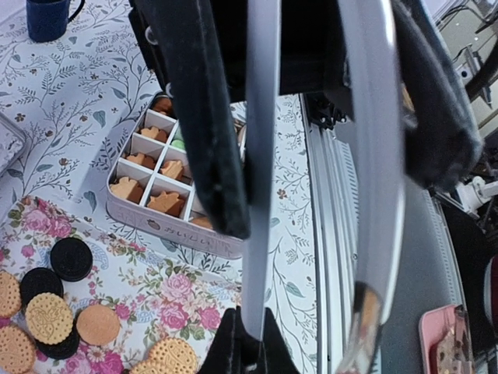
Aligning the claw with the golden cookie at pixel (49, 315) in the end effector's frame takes 0.179 m left and 0.096 m down.
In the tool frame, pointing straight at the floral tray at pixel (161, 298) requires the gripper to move down.
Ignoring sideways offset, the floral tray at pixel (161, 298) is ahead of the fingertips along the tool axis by 0.114 m.
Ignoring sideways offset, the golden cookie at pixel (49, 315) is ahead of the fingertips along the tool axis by 0.042 m.
